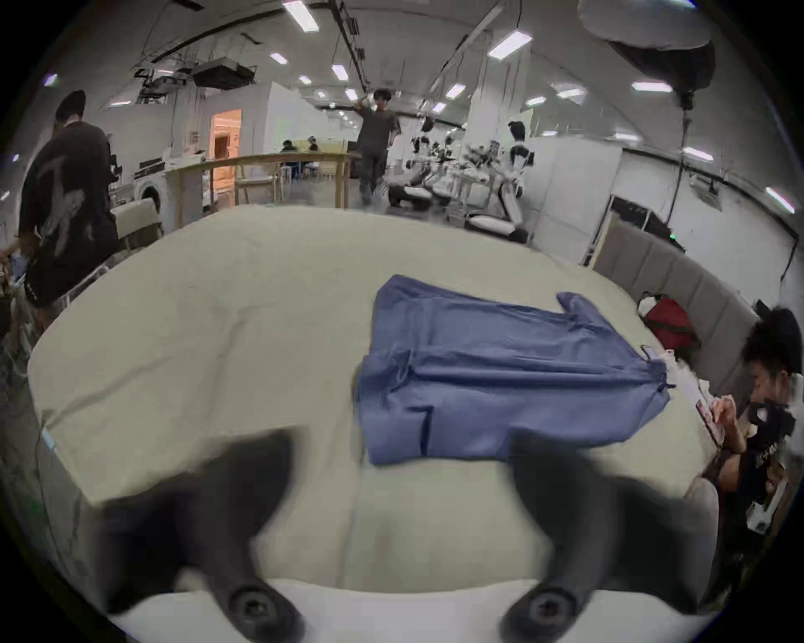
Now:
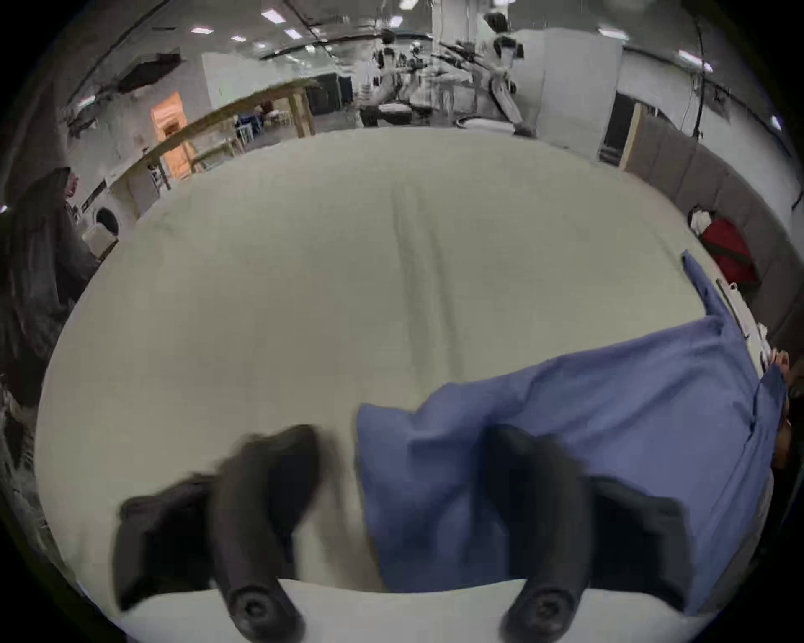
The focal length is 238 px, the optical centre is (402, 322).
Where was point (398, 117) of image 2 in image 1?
[419, 201]
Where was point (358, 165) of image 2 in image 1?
[383, 246]
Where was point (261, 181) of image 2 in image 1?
[320, 236]
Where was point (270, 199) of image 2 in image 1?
[330, 252]
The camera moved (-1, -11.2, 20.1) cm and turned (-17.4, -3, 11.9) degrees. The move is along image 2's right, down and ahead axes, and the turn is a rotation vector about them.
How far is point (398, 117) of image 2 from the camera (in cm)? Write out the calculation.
In image 1: (419, 201)
Lens distortion: too large to triangulate
Depth by eye: about 239.6 cm
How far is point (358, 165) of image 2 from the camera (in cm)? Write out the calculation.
In image 1: (383, 246)
Lens distortion: too large to triangulate
Depth by eye: about 31.2 cm
